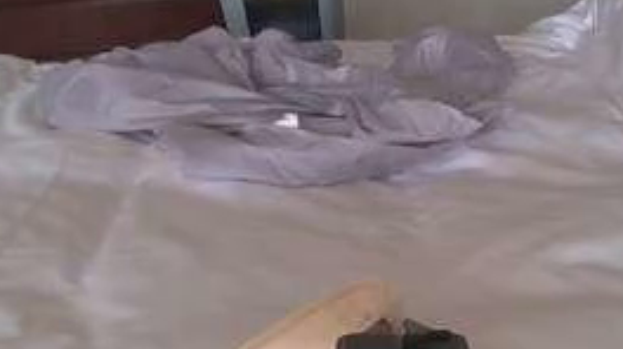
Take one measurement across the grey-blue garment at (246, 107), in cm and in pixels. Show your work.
Actual span ~ 57.1 cm
Edge pixels: (41, 107), (494, 107)
Span in the image = 494 - 41 = 453 px
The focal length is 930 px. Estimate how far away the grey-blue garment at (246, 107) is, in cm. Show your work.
Depth = focal length * actual span / span in the image = 930 * 57.1 / 453 = 117.2 cm
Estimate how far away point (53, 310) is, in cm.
70.6
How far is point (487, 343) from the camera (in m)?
0.618
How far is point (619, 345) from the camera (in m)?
0.600
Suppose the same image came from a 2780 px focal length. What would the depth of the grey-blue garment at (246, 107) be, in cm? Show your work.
Depth = focal length * actual span / span in the image = 2780 * 57.1 / 453 = 350.4 cm
